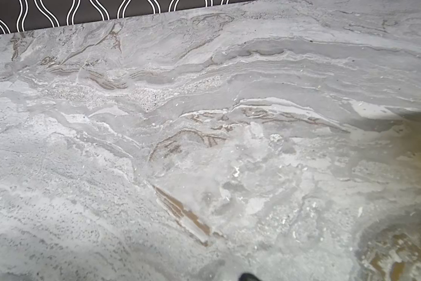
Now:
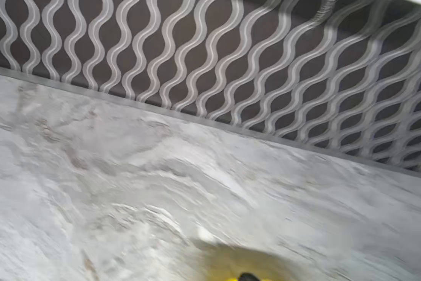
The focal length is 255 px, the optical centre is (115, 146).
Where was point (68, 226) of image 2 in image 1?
[122, 162]
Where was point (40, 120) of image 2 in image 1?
[45, 58]
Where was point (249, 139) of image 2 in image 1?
out of view
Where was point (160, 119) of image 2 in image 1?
[209, 11]
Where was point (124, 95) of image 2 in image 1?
[148, 11]
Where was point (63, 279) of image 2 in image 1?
[140, 245]
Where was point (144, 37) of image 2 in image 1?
out of view
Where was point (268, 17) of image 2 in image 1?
out of view
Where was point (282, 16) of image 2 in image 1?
out of view
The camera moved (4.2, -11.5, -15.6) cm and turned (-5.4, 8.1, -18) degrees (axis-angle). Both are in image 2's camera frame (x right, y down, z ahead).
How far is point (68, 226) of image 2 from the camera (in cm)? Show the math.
Same point in image 1: (122, 162)
Lens distortion: small, but non-square pixels can throw off triangulation
Estimated depth: about 36.0 cm
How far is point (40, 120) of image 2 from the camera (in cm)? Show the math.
Same point in image 1: (45, 58)
Lens distortion: small, but non-square pixels can throw off triangulation
Estimated depth: about 44.8 cm
